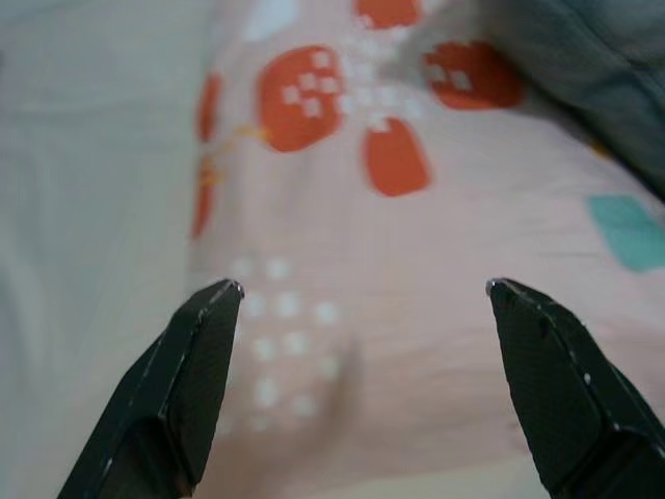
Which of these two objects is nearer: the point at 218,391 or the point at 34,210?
the point at 218,391

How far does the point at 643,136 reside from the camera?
0.245 m

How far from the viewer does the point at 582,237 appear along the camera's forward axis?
0.240m

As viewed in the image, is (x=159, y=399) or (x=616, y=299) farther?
(x=616, y=299)

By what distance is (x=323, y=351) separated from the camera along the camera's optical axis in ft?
0.755

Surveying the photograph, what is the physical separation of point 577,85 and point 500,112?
4.5 centimetres

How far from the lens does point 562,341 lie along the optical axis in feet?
0.258

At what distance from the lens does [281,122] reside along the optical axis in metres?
0.288

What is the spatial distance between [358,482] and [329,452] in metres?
0.049

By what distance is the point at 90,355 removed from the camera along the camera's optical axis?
0.402 metres

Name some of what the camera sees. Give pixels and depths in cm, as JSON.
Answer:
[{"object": "pink pillow", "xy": [364, 270], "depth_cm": 23.5}]

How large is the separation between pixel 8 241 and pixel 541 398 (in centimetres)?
58.0

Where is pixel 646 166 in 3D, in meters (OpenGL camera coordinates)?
(0.194, 0.052, -0.263)

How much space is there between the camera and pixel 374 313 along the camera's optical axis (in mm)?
229

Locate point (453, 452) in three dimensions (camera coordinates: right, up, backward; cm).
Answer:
(7.3, -12.8, -26.5)

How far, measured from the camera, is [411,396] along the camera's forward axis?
0.228 metres

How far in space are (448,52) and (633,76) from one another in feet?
0.390

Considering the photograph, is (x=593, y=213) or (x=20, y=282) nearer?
(x=593, y=213)
